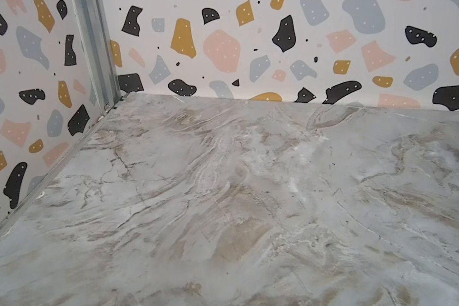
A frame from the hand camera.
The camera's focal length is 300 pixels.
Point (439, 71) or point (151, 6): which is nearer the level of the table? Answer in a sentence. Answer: It's point (439, 71).
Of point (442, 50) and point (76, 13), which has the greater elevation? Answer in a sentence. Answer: It's point (76, 13).
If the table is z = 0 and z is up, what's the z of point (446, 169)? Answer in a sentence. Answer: Its height is 0.000 metres.
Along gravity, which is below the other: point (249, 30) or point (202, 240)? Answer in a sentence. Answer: Point (202, 240) is lower.
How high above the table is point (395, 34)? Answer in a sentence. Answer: It's 0.077 metres up.
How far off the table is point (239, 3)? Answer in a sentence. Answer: Its height is 0.114 metres.
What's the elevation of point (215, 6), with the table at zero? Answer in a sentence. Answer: It's 0.111 metres up.
